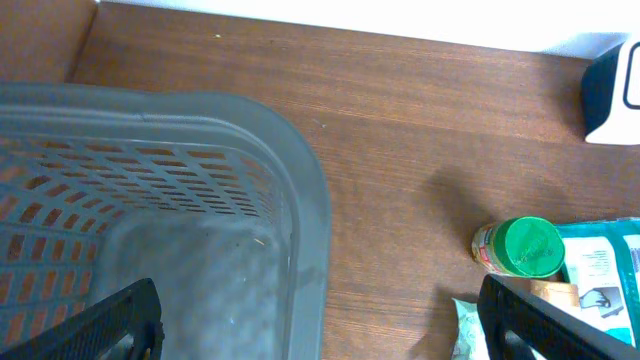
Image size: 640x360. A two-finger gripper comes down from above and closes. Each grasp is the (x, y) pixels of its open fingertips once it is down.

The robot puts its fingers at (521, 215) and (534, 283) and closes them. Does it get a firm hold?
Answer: Yes

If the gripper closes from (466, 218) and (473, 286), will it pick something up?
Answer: No

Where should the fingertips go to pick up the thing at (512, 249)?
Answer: [[510, 212], [525, 286]]

